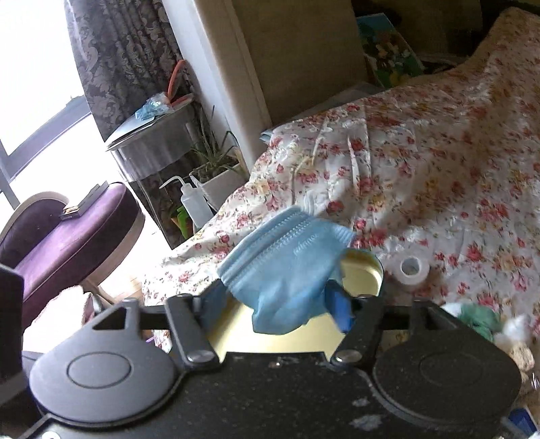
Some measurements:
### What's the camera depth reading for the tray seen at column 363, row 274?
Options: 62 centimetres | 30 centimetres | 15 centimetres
30 centimetres

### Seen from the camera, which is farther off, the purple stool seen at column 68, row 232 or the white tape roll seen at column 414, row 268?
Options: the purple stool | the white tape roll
the purple stool

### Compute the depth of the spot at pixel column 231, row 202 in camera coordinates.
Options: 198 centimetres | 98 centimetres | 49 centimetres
49 centimetres

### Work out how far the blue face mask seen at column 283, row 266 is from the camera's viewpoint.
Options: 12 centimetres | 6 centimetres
12 centimetres

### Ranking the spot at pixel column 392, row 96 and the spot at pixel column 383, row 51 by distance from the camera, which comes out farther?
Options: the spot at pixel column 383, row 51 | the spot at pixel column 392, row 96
the spot at pixel column 383, row 51

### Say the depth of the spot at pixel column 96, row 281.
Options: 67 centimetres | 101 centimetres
67 centimetres

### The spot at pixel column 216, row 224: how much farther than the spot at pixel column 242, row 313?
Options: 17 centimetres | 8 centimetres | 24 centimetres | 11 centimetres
17 centimetres

